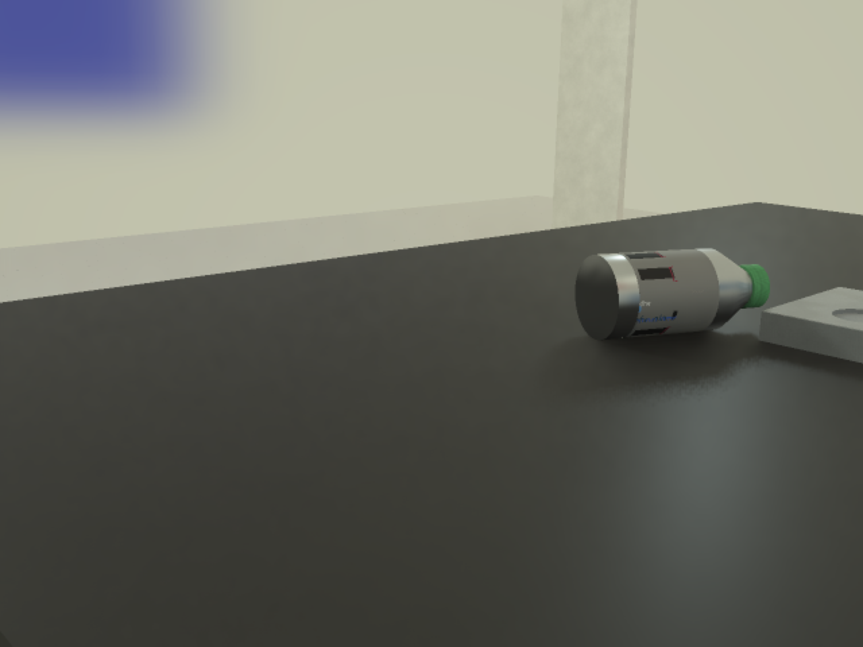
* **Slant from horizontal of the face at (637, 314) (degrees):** 77°
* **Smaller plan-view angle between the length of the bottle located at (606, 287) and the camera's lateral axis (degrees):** 21°
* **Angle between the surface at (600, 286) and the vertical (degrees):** 0°
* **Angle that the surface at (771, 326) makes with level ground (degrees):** 90°
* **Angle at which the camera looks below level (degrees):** 14°
